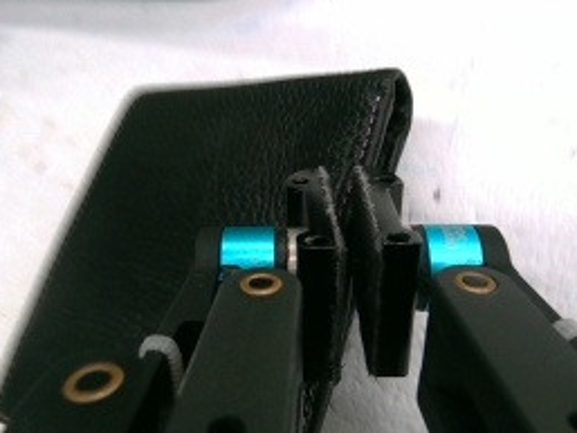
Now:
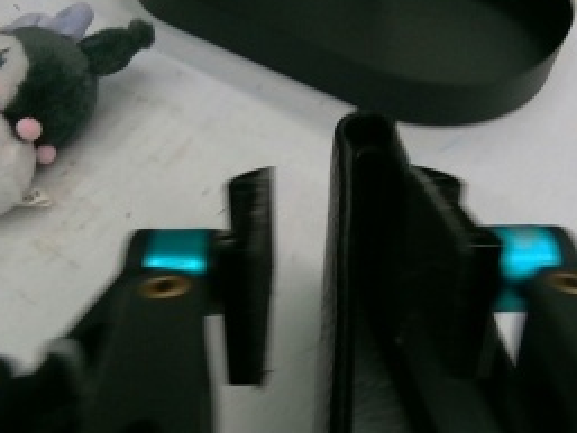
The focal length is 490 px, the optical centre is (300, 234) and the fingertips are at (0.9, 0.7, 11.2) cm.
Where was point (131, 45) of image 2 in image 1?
out of view
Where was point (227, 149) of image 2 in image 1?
[45, 97]
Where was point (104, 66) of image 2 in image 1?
out of view
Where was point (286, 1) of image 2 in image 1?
out of view
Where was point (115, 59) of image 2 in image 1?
out of view
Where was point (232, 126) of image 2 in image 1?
[49, 71]
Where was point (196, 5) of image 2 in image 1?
out of view
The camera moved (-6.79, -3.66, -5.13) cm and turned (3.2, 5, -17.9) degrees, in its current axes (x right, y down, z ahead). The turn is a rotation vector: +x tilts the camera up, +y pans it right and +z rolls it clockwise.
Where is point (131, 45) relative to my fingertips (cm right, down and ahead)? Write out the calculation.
Match in image 1: out of view, so can't triangulate
Depth ≈ 24.8 cm
Right of the camera = (x − centre x) × depth ÷ focal length = (131 − 300) × 24.8 ÷ 490 = -8.6 cm
Down from the camera = (y − centre y) × depth ÷ focal length = (45 − 234) × 24.8 ÷ 490 = -9.6 cm
From the fingertips = (right, down, depth) − fingertips = (-8.6, -9.6, 24.8) − (0.9, 0.7, 11.2) = (-9.5, -10.3, 13.6) cm
Between the fingers? no
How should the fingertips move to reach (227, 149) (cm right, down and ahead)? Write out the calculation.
Match in image 1: (45, 97)
Lens distortion: small
With the camera's turn undone = (45, 97) rotated by (-3.2, -5, 17.9) degrees = (47, 40)
Shift in x = 47 − 227 = -180 px
Pixels from centre = 47 − 300 = -253 px
Depth = (focal length × move right − pixels from centre × move ahead) ÷ shift = (490 × (-6.79) − (-253) × (-5.13)) ÷ (-180) = (-3327.1 − 1297.89) ÷ (-180) = -4624.99 ÷ (-180) = 25.7 cm
Right of the camera = (x − centre x) × depth ÷ focal length = (227 − 300) × 25.7 ÷ 490 = -3.8 cm
Down from the camera = (y − centre y) × depth ÷ focal length = (149 − 234) × 25.7 ÷ 490 = -4.5 cm
From the fingertips = (right, down, depth) − fingertips = (-3.8, -4.5, 25.7) − (0.9, 0.7, 11.2) = (-4.7, -5.2, 14.5) cm
Between the fingers? no
